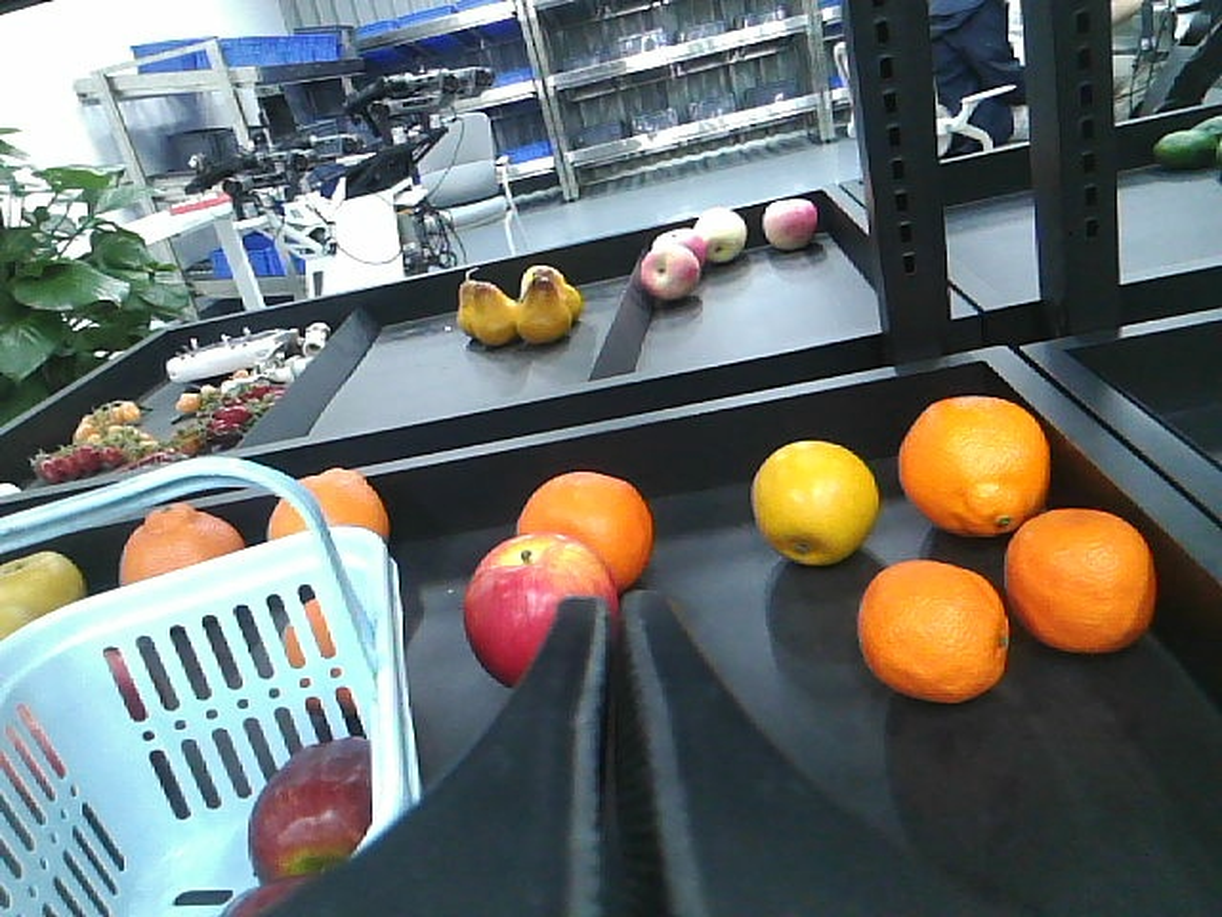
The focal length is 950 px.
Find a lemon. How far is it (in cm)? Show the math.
Position in the image: (812, 488)
Edge pixels: (769, 456), (859, 545)
Apparent size = √((859 - 769)² + (545 - 456)²) = 127 px
Real size ≈ 8.5 cm
Distance from the camera = focal length · real size / apparent size = 950 · 8.5 / 127 = 63.6 cm
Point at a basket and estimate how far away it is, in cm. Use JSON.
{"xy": [155, 698], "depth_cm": 52.2}
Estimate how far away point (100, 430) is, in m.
1.260
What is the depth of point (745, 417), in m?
0.773
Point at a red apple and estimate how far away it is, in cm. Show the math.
Position in the image: (791, 218)
Edge pixels: (762, 224), (816, 224)
Apparent size = 816 - 762 = 54 px
Real size ≈ 8.0 cm
Distance from the camera = focal length · real size / apparent size = 950 · 8.0 / 54 = 140.7 cm
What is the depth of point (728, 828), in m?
0.069
